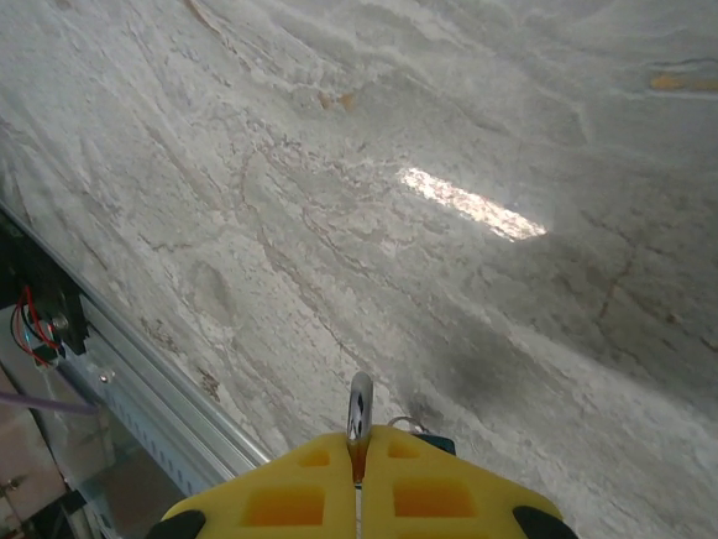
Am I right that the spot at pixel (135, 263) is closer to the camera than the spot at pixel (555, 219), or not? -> no
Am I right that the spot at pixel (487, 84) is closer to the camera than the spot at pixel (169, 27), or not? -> yes
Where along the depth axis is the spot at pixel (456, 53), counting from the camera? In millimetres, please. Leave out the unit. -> 96
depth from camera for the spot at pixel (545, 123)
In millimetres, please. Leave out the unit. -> 91
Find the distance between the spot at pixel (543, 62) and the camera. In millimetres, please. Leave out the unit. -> 87
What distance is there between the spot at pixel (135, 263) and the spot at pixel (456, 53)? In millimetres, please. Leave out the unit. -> 203
